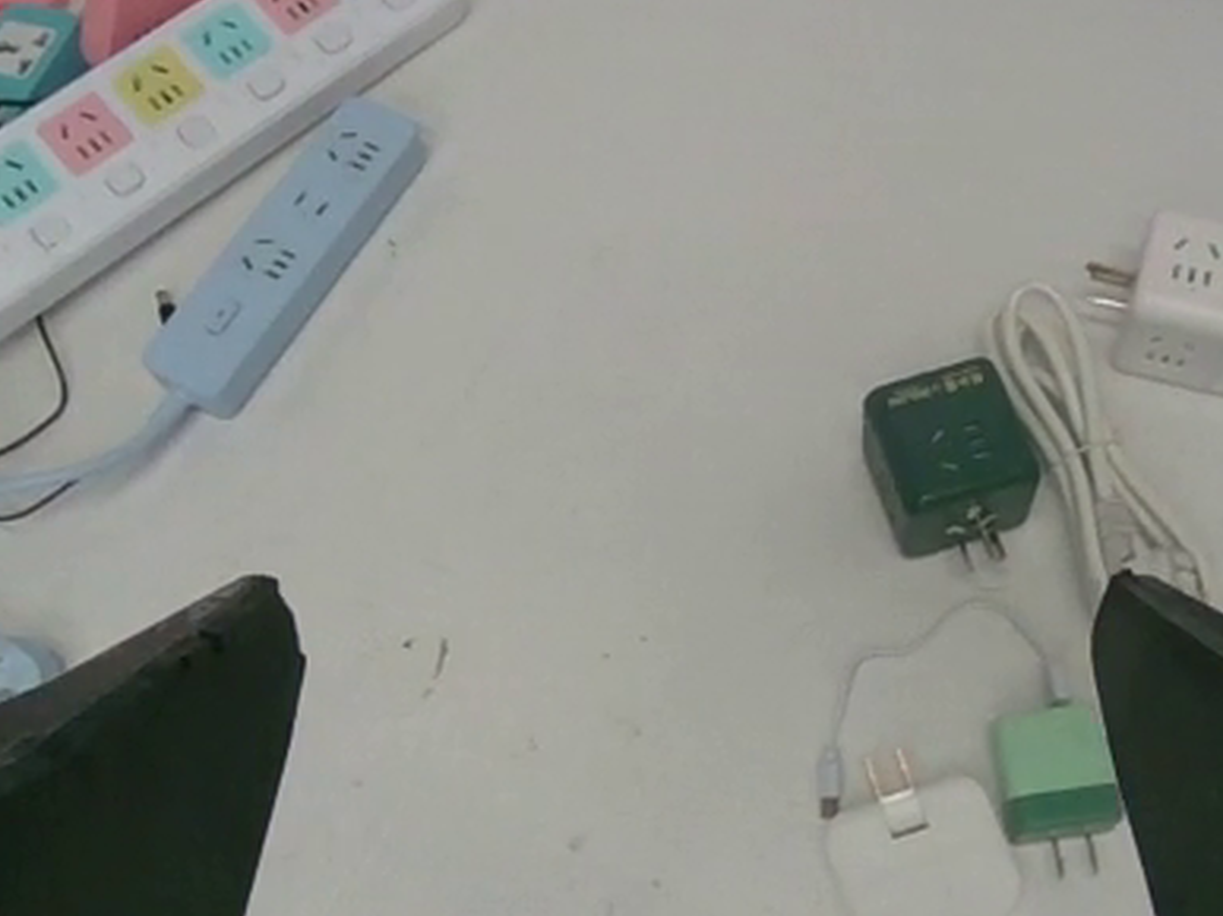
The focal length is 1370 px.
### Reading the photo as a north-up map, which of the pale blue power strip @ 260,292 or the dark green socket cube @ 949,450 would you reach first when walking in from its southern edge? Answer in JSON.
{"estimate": "the dark green socket cube"}

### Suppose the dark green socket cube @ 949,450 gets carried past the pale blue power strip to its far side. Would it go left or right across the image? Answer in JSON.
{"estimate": "left"}

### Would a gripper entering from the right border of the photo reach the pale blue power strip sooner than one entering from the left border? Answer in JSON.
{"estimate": "no"}

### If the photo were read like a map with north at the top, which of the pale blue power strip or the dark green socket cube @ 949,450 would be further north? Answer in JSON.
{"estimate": "the pale blue power strip"}

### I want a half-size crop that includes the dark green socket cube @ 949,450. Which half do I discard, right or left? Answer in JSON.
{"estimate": "left"}

